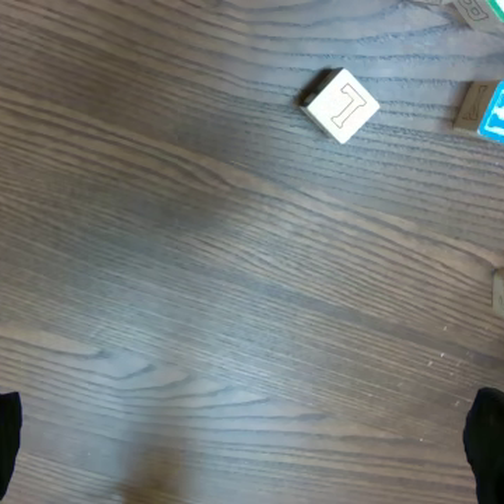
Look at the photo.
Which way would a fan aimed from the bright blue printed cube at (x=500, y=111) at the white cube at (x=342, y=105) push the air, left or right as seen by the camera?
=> left
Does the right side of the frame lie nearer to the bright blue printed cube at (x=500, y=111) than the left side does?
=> yes
